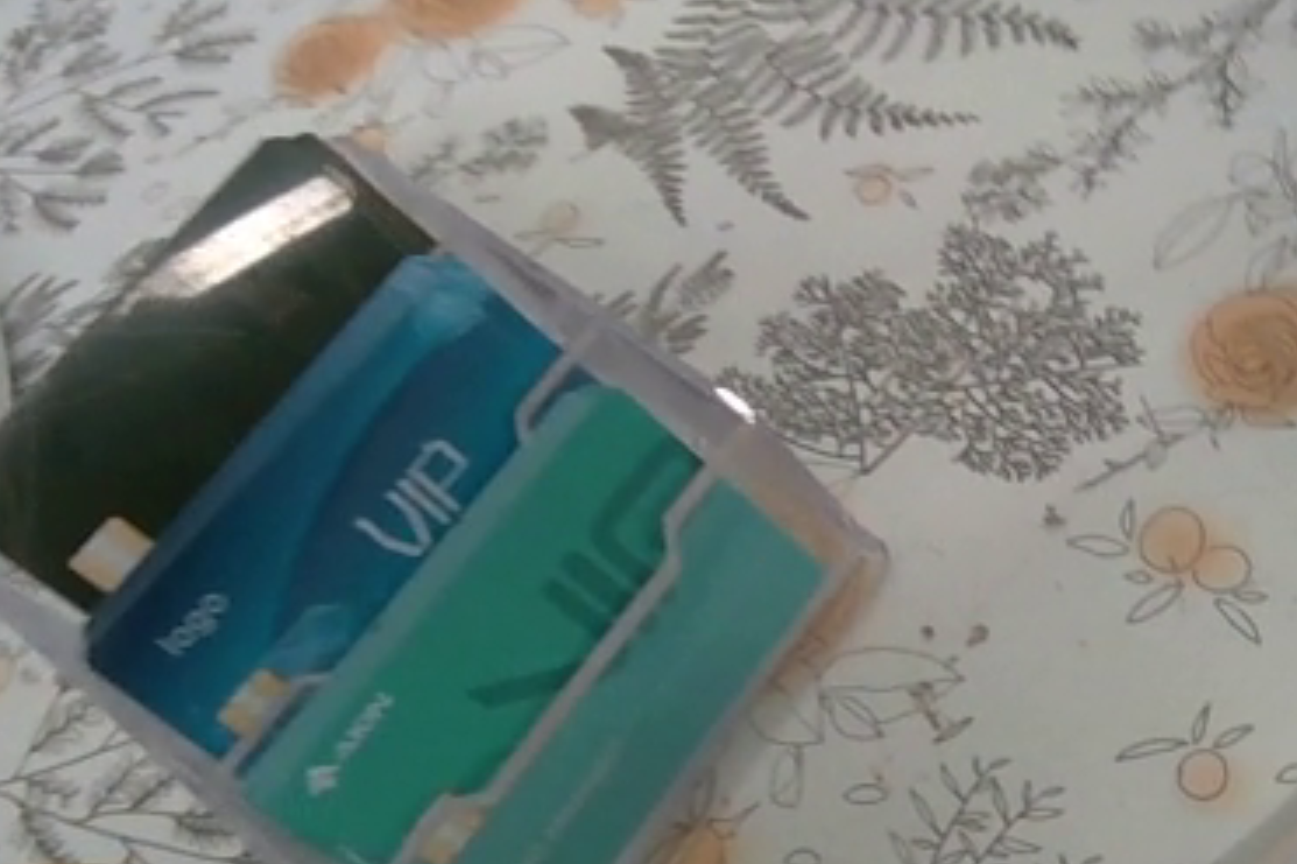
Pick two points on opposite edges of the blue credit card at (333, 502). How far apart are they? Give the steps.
Physical size ≈ 8.9 cm
Opposite edges: (152, 710), (507, 305)
Size in the image = sqrt((507 - 152)^2 + (710 - 305)^2) = 539 px
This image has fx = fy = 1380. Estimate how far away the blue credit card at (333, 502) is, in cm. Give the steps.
Distance from the camera = focal length * physical size / size in the image = 1380 * 8.9 / 539 = 22.8 cm
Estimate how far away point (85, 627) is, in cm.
22.7
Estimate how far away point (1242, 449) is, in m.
0.25
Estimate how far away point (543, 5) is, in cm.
35.4
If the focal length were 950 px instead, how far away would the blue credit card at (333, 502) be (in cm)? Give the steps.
Distance from the camera = focal length * physical size / size in the image = 950 * 8.9 / 539 = 15.7 cm
